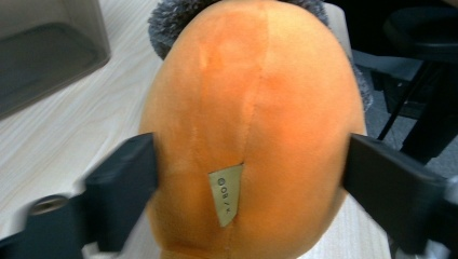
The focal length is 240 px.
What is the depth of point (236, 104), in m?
0.076
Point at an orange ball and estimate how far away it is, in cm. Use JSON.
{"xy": [254, 108], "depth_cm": 7.6}
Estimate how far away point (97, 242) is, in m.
0.061
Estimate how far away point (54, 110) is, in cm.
21.3
